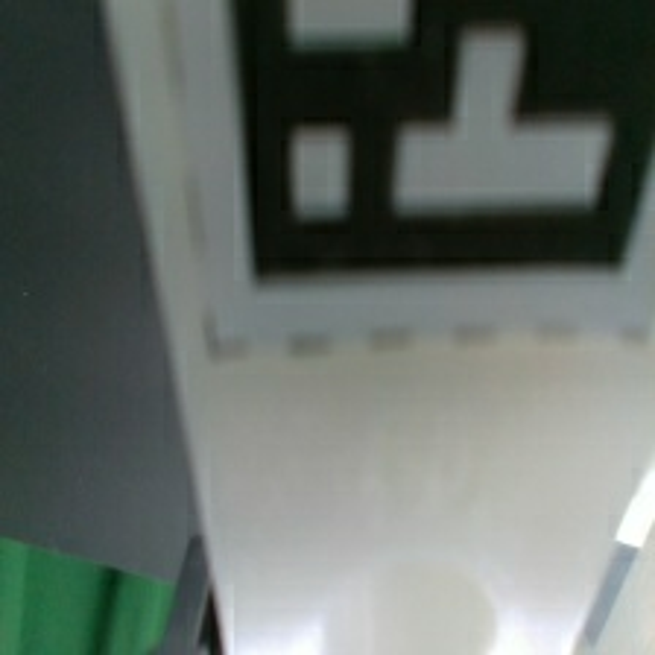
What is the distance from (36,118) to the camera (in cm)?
18.6

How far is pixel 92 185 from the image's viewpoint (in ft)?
0.65

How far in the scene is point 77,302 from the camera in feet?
0.74

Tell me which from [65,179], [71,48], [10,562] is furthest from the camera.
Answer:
[10,562]

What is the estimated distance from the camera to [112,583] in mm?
746

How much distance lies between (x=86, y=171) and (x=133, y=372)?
0.07m

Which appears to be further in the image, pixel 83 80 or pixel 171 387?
pixel 171 387

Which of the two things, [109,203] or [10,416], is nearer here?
[109,203]

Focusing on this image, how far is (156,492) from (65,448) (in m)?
0.05

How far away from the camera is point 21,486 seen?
0.955ft

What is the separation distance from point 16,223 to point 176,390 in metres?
0.08

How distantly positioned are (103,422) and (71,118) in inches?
4.37

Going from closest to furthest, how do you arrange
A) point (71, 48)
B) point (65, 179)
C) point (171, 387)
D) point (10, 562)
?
point (71, 48) → point (65, 179) → point (171, 387) → point (10, 562)

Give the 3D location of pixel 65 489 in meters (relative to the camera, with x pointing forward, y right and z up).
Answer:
(0.290, -0.166, -0.059)

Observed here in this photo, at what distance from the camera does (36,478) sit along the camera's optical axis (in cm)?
28.7

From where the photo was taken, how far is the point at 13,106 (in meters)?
0.18

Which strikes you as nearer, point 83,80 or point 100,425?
point 83,80

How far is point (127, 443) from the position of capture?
267 millimetres

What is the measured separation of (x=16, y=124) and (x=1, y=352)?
8.9 centimetres

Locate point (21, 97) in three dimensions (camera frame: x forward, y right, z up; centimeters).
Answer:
(18.3, -12.3, 5.0)

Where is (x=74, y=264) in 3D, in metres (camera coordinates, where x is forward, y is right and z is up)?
(0.215, -0.120, 0.015)

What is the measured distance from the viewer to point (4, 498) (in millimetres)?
298
